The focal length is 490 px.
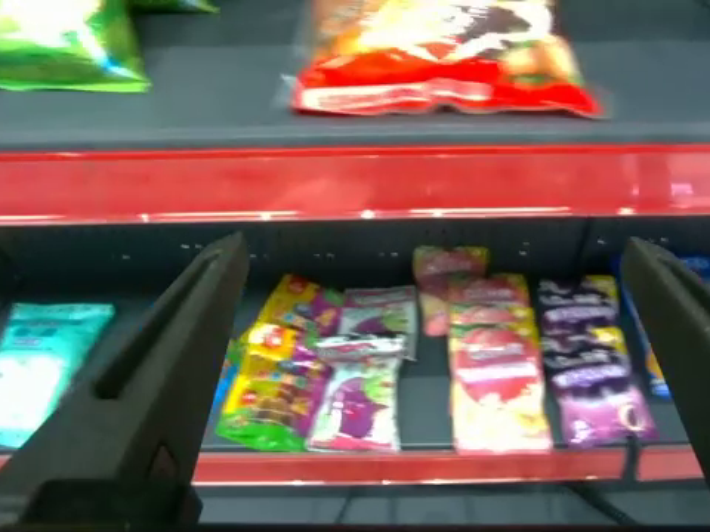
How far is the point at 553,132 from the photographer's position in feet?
0.848

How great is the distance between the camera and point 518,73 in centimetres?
27.0

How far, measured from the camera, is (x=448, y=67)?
273 mm

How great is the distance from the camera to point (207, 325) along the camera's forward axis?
0.105 m

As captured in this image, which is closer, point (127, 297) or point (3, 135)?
point (3, 135)

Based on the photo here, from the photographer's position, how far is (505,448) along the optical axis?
1.799ft

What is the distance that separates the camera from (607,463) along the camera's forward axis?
1.790ft

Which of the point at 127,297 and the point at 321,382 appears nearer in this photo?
the point at 321,382

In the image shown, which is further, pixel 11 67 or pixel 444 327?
pixel 444 327

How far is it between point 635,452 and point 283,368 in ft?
1.434

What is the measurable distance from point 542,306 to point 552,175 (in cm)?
45.2

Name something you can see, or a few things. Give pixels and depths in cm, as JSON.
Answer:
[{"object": "potato-slice bag", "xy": [440, 61], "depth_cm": 27.3}]

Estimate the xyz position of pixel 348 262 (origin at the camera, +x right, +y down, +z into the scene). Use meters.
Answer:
(-0.007, -0.004, 0.739)

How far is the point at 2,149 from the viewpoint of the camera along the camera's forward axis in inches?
11.58

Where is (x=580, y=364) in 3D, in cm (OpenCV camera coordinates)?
(29.1, 12.7, 59.9)

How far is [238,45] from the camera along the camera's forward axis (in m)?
0.382

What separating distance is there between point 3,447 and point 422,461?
49.0 centimetres

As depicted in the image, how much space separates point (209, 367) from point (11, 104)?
12.50 inches
